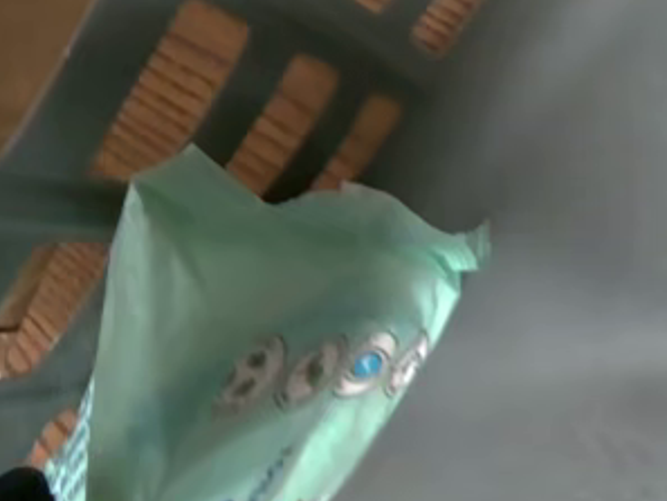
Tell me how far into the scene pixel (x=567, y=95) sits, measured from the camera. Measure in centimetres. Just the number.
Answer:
14
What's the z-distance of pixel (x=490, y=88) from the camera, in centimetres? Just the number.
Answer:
15
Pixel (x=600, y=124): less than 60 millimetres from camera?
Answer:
No.
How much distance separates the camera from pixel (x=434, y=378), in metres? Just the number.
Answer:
0.16
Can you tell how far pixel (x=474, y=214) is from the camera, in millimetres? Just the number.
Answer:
154
